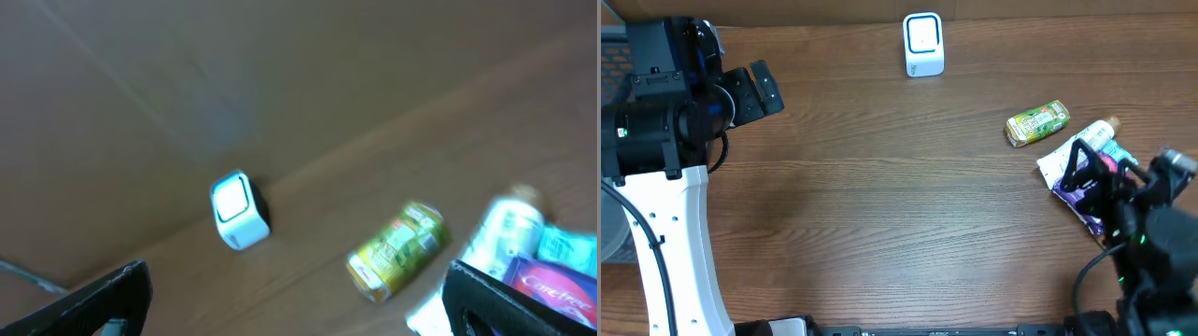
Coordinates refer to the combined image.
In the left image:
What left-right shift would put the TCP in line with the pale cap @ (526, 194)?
Something like 257mm right.
